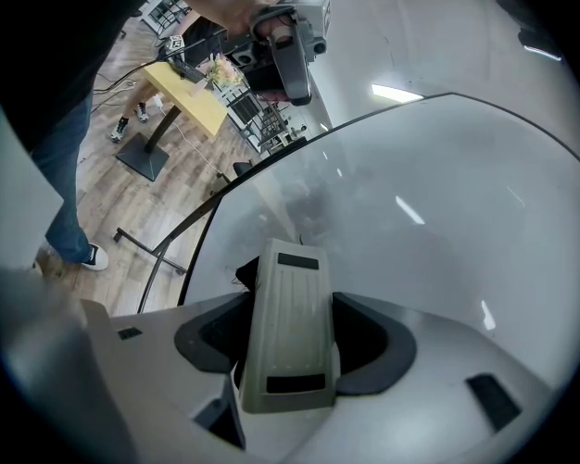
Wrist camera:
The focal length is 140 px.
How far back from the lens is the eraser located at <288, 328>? about 7.7 cm
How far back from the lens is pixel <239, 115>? about 305.9 cm
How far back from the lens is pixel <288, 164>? about 32.2 cm
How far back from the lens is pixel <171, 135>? about 115.9 cm
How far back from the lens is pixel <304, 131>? about 433.5 cm
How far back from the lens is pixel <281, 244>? about 10.5 cm
